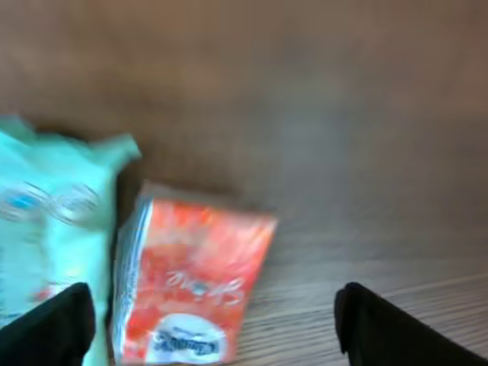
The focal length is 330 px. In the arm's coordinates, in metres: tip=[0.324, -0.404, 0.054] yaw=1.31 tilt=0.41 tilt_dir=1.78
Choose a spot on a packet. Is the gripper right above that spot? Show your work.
Packet: pixel (192, 248)
Spot straight below the gripper: (186, 251)
Offset right in the picture ≈ 0.002 m
Offset up in the picture ≈ 0.001 m
Picture right, in the arm's axes = (cos(yaw), sin(yaw)) = (cos(1.31), sin(1.31)) = (0.258, 0.966)
Picture up, in the arm's axes = (-sin(yaw), cos(yaw)) = (-0.966, 0.258)
Move = offset right × picture right + offset up × picture up = 0.002 × (0.258, 0.966) + 0.001 × (-0.966, 0.258) = (0.000, 0.002) m
Target = tip + move = (0.324, -0.404) + (0.000, 0.002) = (0.324, -0.402) m
Length of the move = √(0.000² + 0.002²) = 0.002 m
Lined up (within 0.02 m)? 0.002 < 0.02, so yes
